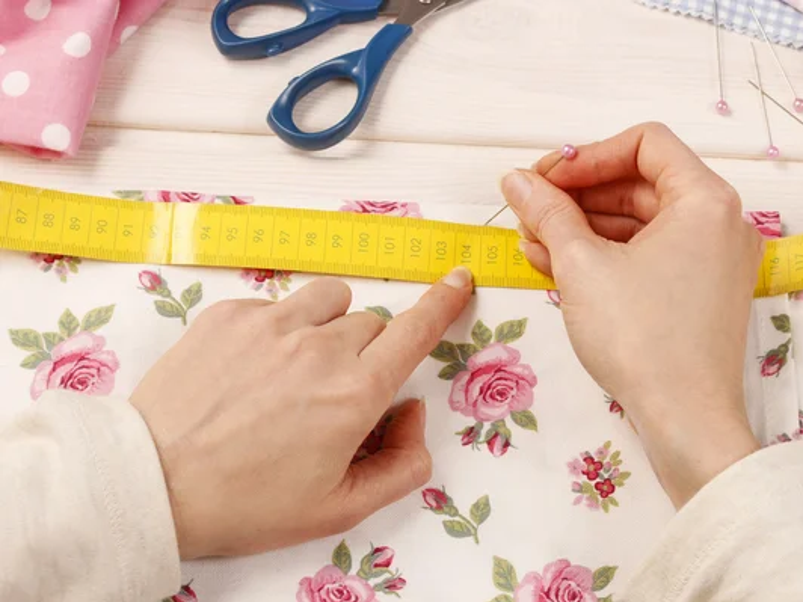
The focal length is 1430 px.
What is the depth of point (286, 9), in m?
0.57
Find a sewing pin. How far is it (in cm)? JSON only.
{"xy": [772, 147], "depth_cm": 56.2}
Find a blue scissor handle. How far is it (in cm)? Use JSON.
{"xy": [331, 71], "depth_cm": 55.6}
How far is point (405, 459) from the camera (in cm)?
50.3
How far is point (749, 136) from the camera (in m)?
0.56
